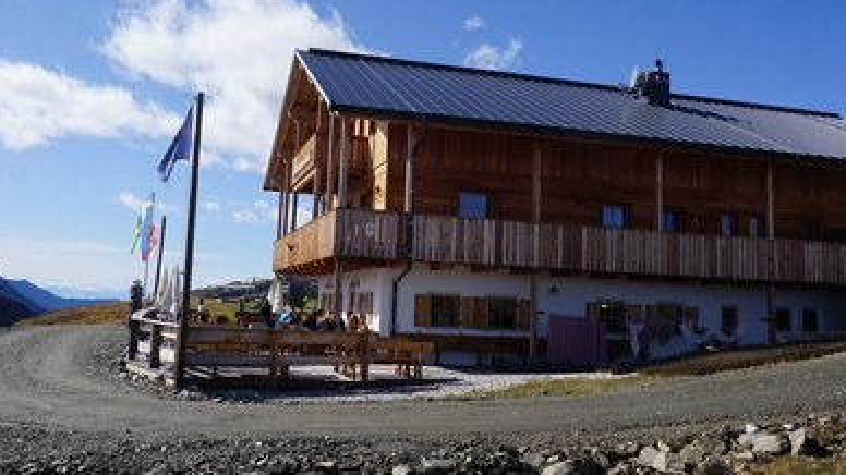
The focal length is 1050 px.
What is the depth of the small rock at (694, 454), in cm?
1241.4
